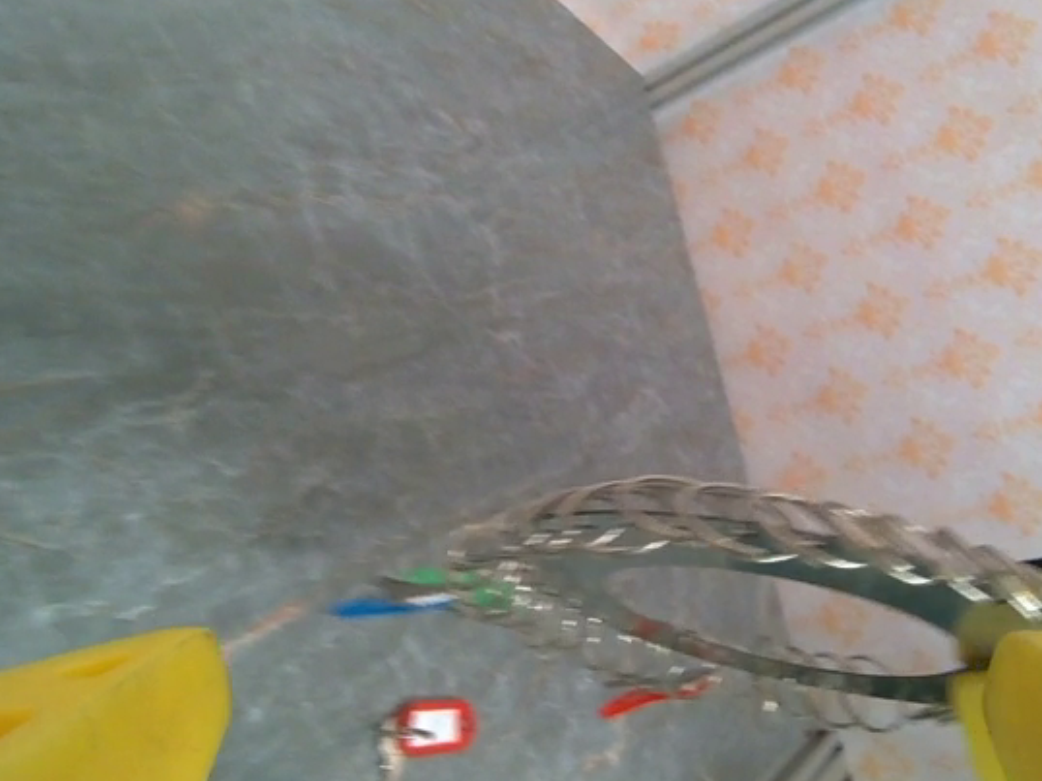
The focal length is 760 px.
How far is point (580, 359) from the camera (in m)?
0.546
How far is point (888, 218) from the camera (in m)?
0.771
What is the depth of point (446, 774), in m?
0.334
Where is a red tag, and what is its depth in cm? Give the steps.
Position in the image: (438, 725)
Opposite edges: (434, 701), (438, 755)
Apparent size = √((438 − 434)² + (755 − 701)²) = 54 px
Physical size ≈ 2.3 cm
Distance from the camera = focal length × physical size ÷ apparent size = 760 × 2.3 ÷ 54 = 32.4 cm
